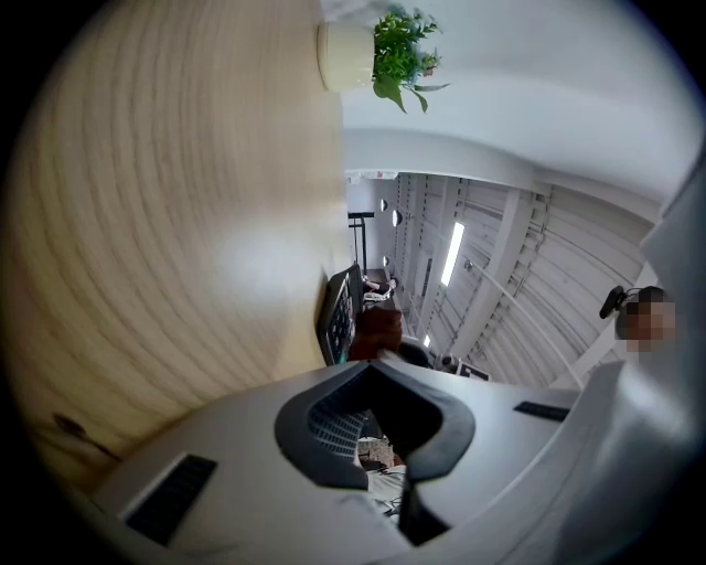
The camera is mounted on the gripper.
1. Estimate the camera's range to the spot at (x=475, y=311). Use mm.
About 2451mm
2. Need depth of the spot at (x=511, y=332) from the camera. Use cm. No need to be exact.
About 197cm
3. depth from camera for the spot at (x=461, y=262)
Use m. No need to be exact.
About 3.17m
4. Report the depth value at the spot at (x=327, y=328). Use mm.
About 165mm
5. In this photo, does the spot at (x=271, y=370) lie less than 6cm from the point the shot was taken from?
Nope
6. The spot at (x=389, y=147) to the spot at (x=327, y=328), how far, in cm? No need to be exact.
About 127cm
